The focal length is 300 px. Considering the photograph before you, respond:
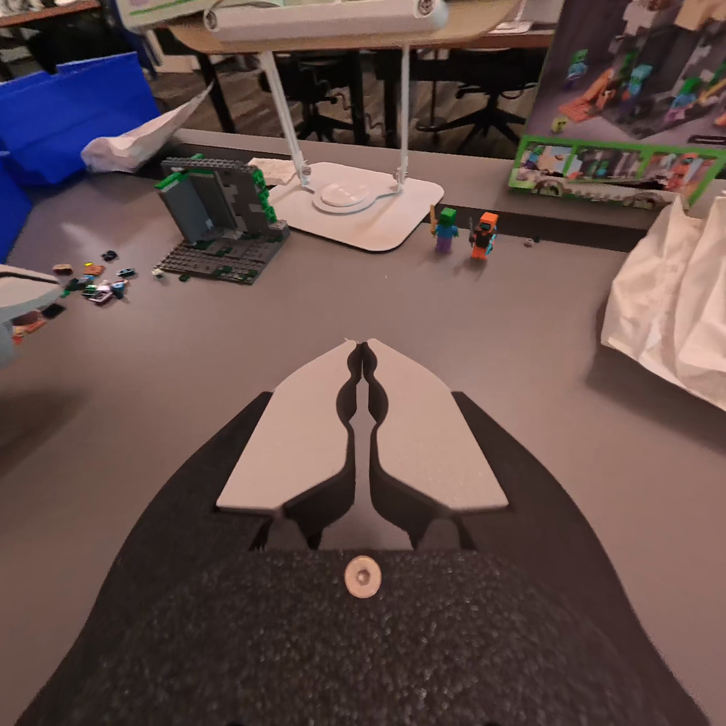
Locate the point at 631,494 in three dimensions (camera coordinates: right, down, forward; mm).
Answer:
(159, 78, 181)

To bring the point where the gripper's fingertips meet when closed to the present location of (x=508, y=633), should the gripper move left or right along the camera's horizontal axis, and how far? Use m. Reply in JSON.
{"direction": "right", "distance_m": 0.021}

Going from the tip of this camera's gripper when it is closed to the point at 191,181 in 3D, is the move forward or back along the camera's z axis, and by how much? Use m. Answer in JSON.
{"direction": "forward", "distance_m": 0.193}

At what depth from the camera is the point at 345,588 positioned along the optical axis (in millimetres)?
48

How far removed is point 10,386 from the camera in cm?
26.6

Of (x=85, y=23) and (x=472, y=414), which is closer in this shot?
(x=472, y=414)

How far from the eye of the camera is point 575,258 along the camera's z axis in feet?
1.01

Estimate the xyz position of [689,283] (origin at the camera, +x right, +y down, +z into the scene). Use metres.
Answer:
(0.260, -0.064, 0.243)

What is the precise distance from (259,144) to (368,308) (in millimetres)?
474

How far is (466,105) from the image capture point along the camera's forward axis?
258.9 centimetres

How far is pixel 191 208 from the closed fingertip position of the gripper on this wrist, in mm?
327

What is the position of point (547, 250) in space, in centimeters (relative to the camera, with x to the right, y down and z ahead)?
(19.3, -11.7, 31.8)

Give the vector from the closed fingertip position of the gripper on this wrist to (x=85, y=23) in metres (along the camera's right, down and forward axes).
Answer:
(-2.140, -2.607, 2.203)

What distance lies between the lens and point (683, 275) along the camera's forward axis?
0.26 m

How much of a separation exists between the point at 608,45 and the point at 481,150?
2.16 m

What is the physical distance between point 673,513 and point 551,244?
0.854ft

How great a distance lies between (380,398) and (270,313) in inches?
8.99

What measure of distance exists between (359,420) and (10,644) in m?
0.22

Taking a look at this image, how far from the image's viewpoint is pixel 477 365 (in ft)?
0.80

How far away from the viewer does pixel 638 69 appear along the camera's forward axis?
280 millimetres

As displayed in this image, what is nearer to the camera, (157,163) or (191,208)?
(191,208)

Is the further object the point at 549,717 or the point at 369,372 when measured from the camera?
the point at 369,372

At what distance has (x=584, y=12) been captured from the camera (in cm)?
27.1

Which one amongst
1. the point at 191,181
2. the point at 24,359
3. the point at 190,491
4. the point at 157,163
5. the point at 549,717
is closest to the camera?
the point at 549,717

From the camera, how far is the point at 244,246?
35.3 cm

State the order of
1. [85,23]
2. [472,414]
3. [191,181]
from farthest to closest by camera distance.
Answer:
[85,23] → [191,181] → [472,414]

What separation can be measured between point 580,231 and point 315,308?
0.986 feet
